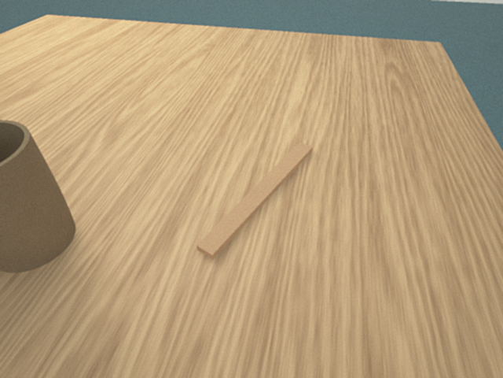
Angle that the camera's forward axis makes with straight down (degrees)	47
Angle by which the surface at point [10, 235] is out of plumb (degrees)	2
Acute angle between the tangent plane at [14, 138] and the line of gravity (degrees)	0
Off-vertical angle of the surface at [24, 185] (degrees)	0
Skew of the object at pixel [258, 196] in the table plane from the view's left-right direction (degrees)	56
